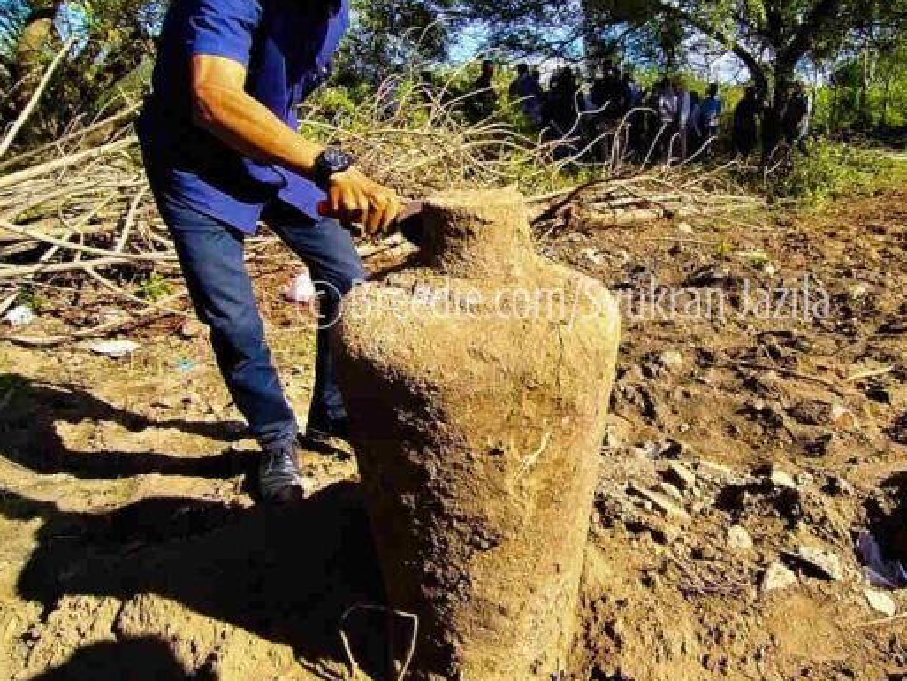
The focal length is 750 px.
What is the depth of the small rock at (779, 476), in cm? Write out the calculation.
Opposite edges: (755, 468), (798, 486)
Real span ≈ 15.9 cm
Span in the image = √((798 − 755)² + (486 − 468)²) = 47 px
Depth = focal length × real span ÷ span in the image = 750 × 15.9 ÷ 47 = 253.7 cm
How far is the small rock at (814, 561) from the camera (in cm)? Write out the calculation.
Opposite edges: (784, 552), (844, 572)
Real span ≈ 16.7 cm
Span in the image = √((844 − 784)² + (572 − 552)²) = 63 px
Depth = focal length × real span ÷ span in the image = 750 × 16.7 ÷ 63 = 198.8 cm
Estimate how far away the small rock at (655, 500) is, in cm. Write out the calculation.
Opposite edges: (631, 483), (686, 519)
Real span ≈ 19.4 cm
Span in the image = √((686 − 631)² + (519 − 483)²) = 66 px
Depth = focal length × real span ÷ span in the image = 750 × 19.4 ÷ 66 = 220.5 cm
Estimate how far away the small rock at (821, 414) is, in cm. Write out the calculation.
Opposite edges: (790, 408), (843, 417)
Real span ≈ 22.5 cm
Span in the image = √((843 − 790)² + (417 − 408)²) = 54 px
Depth = focal length × real span ÷ span in the image = 750 × 22.5 ÷ 54 = 312.5 cm
